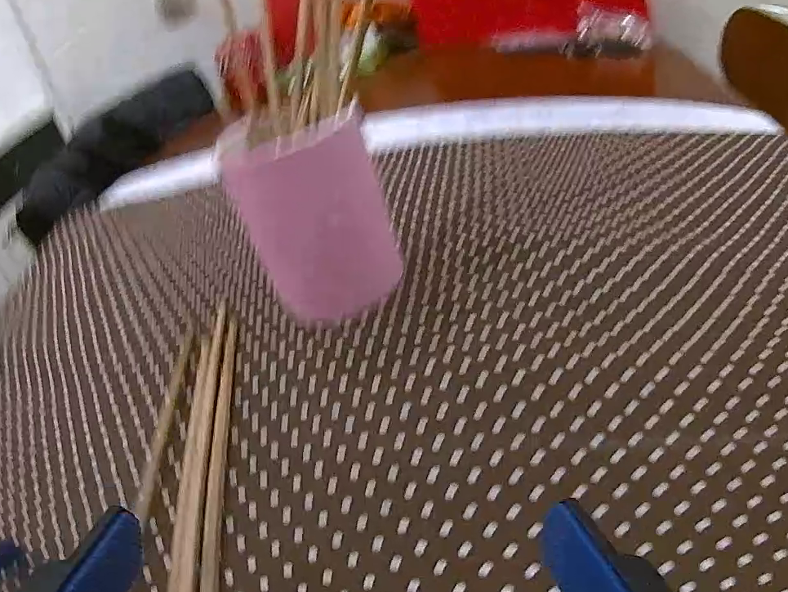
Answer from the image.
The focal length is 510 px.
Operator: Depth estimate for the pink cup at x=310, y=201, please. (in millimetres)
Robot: About 242 mm from the camera.
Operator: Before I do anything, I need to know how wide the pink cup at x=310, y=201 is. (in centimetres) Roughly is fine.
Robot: Around 8 cm across.
